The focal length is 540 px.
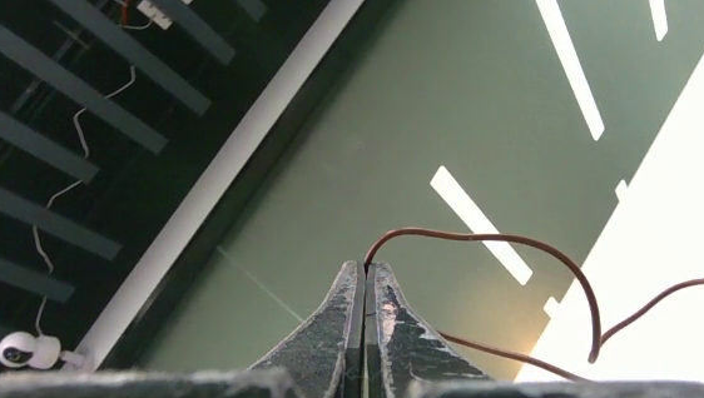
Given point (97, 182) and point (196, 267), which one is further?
point (196, 267)

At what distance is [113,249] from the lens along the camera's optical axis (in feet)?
4.727

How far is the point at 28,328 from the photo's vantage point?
1.365 metres

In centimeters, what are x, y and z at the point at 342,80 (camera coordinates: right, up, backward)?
(-2.5, 34.3, -157.2)

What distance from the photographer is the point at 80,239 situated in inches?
54.22

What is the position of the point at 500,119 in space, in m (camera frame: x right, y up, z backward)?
(0.331, 0.177, -1.190)

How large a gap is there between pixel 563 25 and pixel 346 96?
23.61 inches

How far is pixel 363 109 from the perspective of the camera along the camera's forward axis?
4.809ft

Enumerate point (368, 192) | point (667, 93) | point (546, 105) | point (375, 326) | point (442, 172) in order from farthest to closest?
point (368, 192) → point (442, 172) → point (546, 105) → point (667, 93) → point (375, 326)

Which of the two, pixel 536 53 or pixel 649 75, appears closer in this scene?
pixel 649 75

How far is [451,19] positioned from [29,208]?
3.762ft

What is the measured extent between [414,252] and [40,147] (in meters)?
0.889

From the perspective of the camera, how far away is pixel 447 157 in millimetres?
1228

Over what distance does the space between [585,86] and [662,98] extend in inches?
5.95

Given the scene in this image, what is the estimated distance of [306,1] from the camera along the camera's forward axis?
62.27 inches

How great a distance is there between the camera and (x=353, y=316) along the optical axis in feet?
0.330

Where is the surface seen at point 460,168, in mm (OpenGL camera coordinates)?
(242, 68, -1194)

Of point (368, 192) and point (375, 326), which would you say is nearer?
point (375, 326)

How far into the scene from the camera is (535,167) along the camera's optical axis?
108.1cm

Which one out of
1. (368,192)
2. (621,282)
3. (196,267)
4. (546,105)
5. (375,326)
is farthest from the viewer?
(196,267)

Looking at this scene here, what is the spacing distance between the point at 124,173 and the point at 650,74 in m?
1.240

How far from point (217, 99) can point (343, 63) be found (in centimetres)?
37.9

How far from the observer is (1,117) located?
47.52 inches
